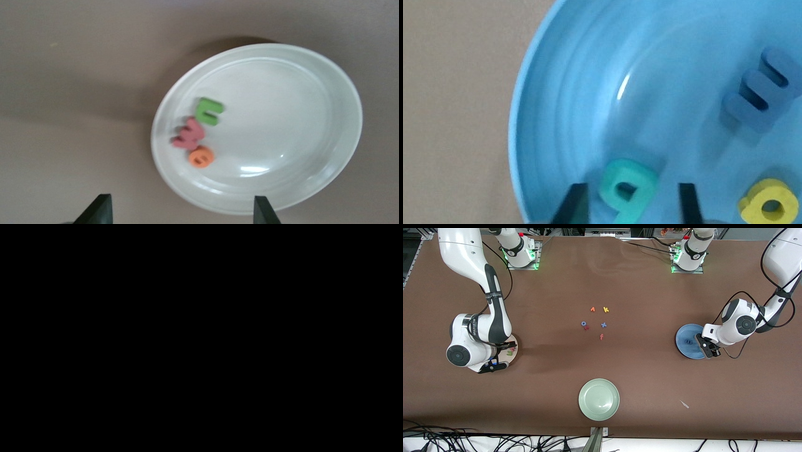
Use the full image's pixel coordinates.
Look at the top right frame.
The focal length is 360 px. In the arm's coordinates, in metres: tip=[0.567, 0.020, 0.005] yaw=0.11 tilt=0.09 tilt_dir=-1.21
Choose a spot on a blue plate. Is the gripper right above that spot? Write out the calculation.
Blue plate: at (661, 7)
Going straight down, the gripper lands at: (632, 199)
Error right in the picture ~ 0.016 m
Error up in the picture ~ 0.088 m
Picture right, in the arm's axes = (cos(yaw), sin(yaw)) = (cos(0.11), sin(0.11)) = (0.994, 0.110)
Picture up, in the arm's axes = (-sin(yaw), cos(yaw)) = (-0.110, 0.994)
Move = error right * picture right + error up * picture up = 0.016 * (0.994, 0.110) + 0.088 * (-0.110, 0.994) = (0.006, 0.089) m
Goal = tip + move = (0.567, 0.020) + (0.006, 0.089) = (0.573, 0.109) m
Distance to move = sqrt(0.006**2 + 0.089**2) = 0.089 m
Lined up (within 0.02 m)? 0.089 >= 0.02, so no
